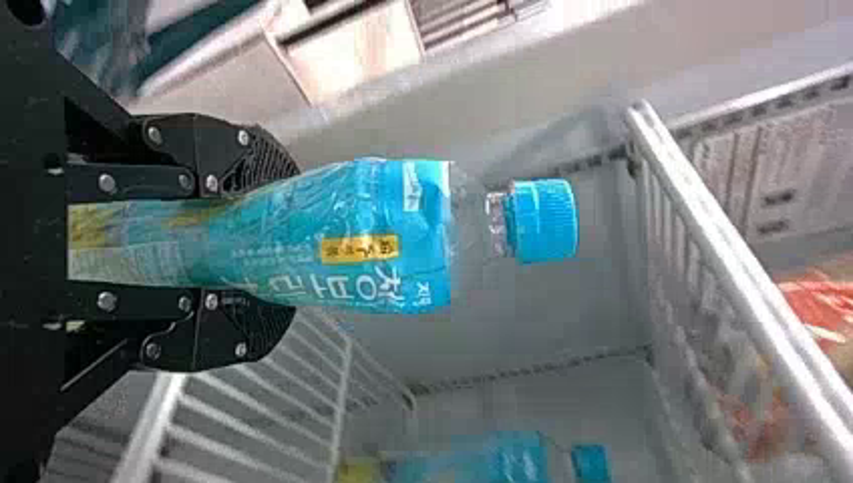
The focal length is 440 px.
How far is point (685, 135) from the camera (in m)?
0.275
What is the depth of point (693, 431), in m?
0.347
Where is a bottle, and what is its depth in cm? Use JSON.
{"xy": [365, 236], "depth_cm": 11.7}
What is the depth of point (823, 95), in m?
0.260
